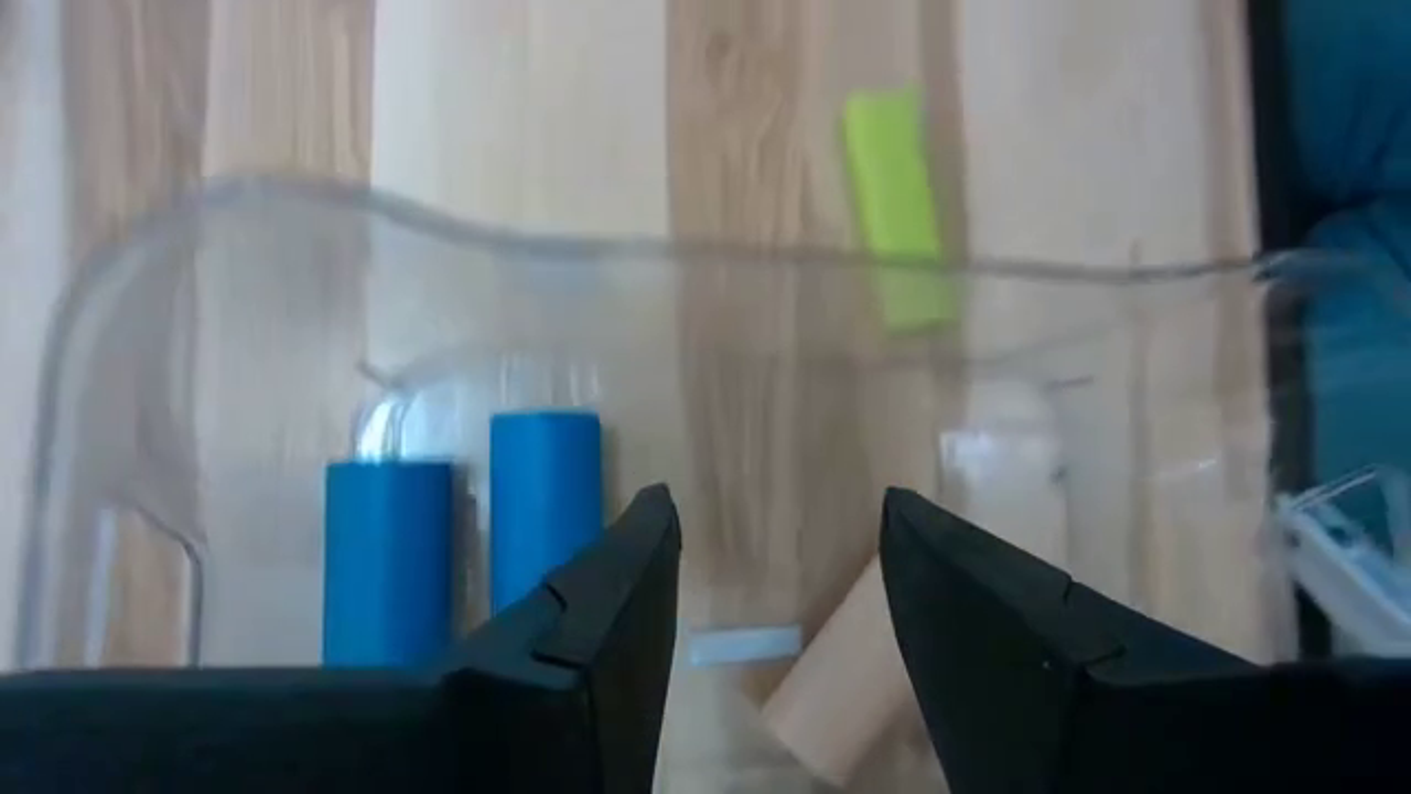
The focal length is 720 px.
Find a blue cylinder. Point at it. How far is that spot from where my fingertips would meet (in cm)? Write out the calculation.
Where the fingertips would meet: pixel (778, 529), depth: about 11.0 cm
Blue cylinder: pixel (545, 442), depth: about 18.1 cm
Forward = object depth - fingertip depth = 18.1 - 11.0 = 7.1 cm
Right of the fingertips: about -5.2 cm
Down from the fingertips: about -0.9 cm
Distance = sqrt(forward^2 + right^2 + down^2) = sqrt(7.1^2 + (-5.2)^2 + (-0.9)^2) = 8.8 cm
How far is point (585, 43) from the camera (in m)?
0.221
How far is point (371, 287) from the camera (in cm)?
20.2
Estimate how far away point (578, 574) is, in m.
0.076
